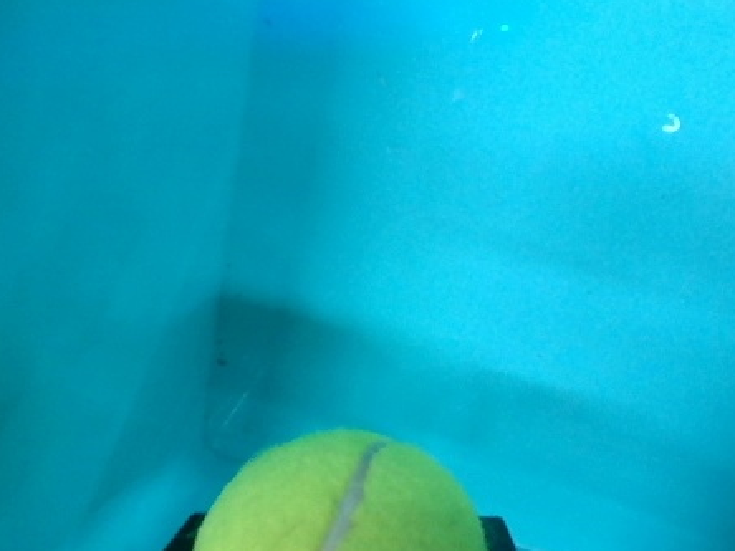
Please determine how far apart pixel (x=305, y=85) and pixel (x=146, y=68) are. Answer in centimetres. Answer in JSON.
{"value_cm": 5.4}

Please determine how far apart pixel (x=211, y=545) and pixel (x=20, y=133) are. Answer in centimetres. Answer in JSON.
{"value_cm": 8.0}

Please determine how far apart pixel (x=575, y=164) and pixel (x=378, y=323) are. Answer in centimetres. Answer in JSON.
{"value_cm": 7.7}

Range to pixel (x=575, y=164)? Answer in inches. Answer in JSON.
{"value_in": 6.9}

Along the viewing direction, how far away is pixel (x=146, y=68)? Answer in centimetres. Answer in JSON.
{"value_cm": 13.6}

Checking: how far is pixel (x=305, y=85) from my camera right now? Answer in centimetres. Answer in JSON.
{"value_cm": 18.0}

